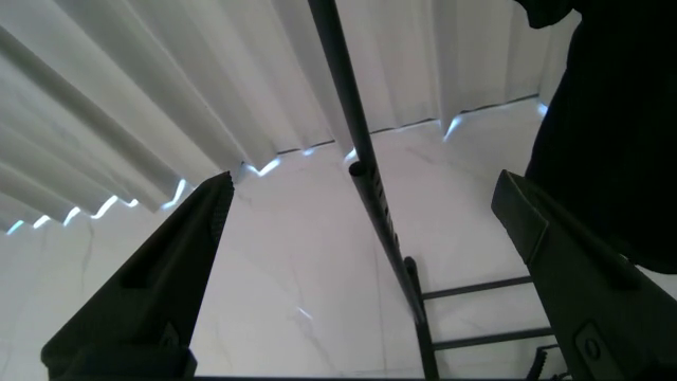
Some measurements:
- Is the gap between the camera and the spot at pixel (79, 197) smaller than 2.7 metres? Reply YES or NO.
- YES.
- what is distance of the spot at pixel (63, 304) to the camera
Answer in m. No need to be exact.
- 1.4 metres.
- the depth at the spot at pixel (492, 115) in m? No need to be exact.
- 1.3 metres.
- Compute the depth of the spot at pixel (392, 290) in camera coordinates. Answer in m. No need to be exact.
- 1.1 metres.
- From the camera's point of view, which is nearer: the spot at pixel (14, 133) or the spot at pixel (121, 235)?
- The spot at pixel (14, 133).
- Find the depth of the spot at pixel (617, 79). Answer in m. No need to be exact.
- 0.4 metres.
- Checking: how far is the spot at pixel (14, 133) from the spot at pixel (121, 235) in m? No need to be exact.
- 0.5 metres.
